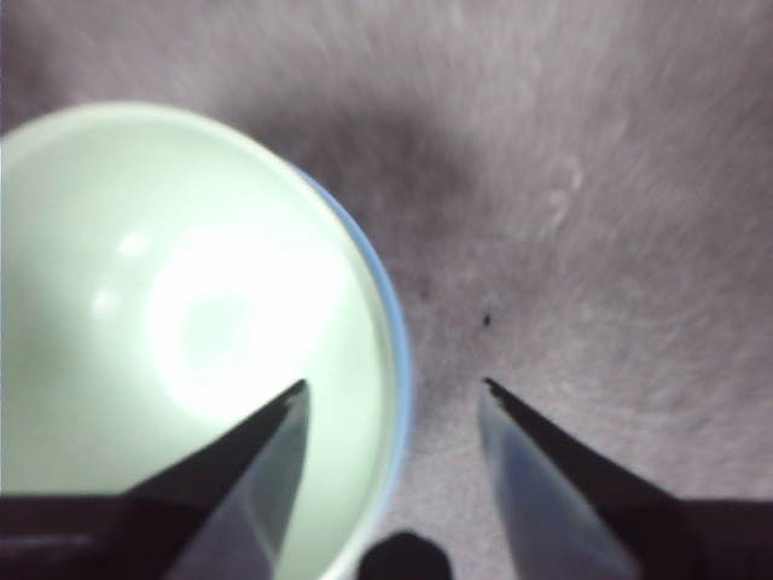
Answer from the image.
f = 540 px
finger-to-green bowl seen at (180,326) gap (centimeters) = 11
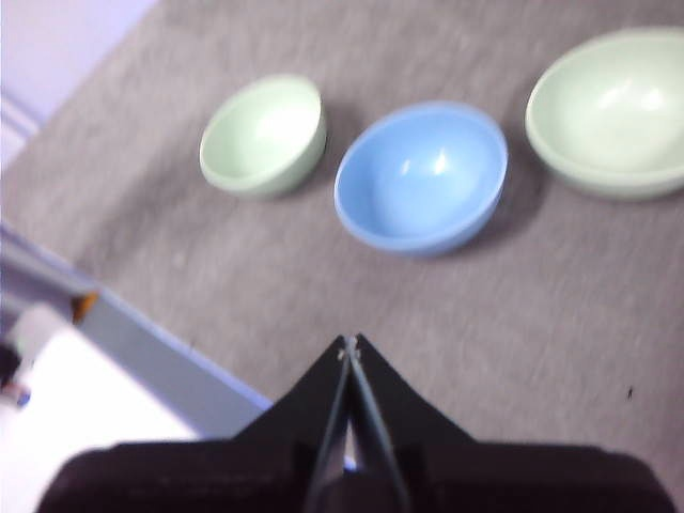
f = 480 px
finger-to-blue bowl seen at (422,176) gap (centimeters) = 32
